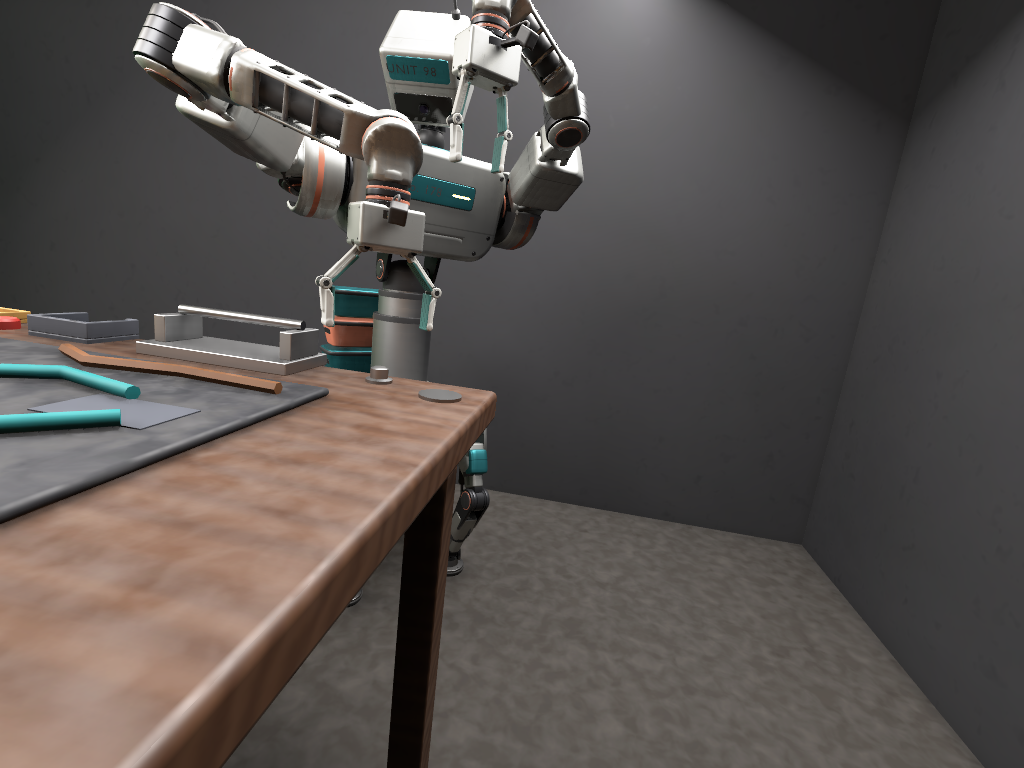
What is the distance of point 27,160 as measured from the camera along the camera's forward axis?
2.218m

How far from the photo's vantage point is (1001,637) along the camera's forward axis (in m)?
1.059

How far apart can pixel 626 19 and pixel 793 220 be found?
928 mm

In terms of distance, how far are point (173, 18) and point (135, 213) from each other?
1956 mm

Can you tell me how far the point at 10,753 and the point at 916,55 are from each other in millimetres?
2421

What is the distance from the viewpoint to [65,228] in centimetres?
225.1

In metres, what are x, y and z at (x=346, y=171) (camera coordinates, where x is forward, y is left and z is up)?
(1.080, 0.364, 0.467)

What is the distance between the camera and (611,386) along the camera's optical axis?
198.4 cm

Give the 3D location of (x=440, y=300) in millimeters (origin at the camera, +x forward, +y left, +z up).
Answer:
(2032, 296, 345)

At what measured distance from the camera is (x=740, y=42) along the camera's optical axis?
1695 mm

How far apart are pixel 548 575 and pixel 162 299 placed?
208.9 cm

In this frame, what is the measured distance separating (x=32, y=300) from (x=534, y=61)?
2754mm

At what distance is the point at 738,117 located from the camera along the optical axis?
5.699 ft

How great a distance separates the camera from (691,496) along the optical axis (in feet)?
6.608

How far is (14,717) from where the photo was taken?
0.603ft

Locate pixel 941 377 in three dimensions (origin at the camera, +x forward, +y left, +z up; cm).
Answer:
(134.6, -117.7, 1.8)

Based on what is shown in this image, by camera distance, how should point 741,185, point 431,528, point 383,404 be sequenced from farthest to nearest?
point 741,185
point 431,528
point 383,404

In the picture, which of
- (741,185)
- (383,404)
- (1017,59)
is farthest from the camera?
(741,185)

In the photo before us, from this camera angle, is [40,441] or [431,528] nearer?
[40,441]

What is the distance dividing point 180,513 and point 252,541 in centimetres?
6.6

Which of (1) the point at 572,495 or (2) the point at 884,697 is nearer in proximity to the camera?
(2) the point at 884,697

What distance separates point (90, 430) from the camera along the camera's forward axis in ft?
1.402
